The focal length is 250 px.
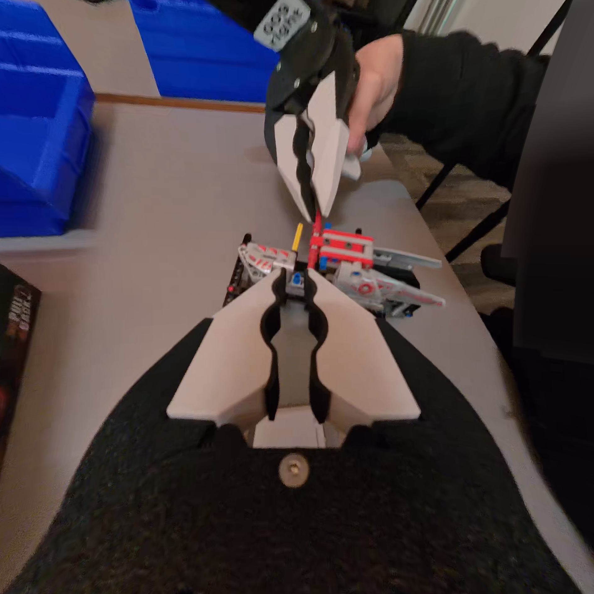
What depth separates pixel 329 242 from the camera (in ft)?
0.599

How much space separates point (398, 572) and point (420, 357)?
5.3cm

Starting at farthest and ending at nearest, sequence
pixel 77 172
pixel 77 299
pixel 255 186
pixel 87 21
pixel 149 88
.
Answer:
pixel 87 21 → pixel 149 88 → pixel 255 186 → pixel 77 172 → pixel 77 299

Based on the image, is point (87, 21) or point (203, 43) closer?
point (203, 43)

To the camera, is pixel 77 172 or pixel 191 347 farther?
pixel 77 172

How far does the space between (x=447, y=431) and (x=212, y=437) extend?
5.7 cm

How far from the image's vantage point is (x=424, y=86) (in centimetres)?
24.4

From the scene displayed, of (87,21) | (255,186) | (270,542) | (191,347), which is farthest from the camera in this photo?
(87,21)

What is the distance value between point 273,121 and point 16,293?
0.248 metres

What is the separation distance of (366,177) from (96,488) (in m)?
0.420

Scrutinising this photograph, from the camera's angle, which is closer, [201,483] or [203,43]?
[201,483]

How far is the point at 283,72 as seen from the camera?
217mm

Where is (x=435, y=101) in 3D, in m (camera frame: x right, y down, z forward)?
(0.140, -0.197, 0.255)

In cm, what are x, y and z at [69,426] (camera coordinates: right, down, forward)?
(-16.2, 9.2, 17.8)

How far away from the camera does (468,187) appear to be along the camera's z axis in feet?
5.915

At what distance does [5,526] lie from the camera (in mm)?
150

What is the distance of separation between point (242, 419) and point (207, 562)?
0.029 m

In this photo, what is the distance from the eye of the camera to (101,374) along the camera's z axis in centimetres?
19.7

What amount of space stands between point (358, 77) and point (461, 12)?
3.782 m

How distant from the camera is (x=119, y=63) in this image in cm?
39.9

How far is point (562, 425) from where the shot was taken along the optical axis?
199 millimetres

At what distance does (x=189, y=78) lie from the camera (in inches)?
14.39

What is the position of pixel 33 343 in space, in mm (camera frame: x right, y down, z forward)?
(-208, 37, 197)
